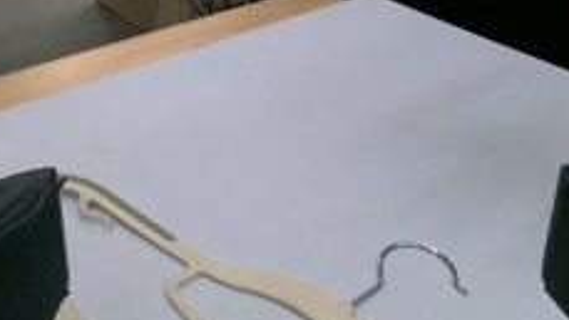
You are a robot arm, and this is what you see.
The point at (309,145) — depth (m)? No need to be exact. 0.43 metres
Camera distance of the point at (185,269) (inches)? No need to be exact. 12 inches
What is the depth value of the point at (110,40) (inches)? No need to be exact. 73 inches
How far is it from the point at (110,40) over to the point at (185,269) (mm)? 1714 millimetres
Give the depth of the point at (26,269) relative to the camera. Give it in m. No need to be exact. 0.08 metres
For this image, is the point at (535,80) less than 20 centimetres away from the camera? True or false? false
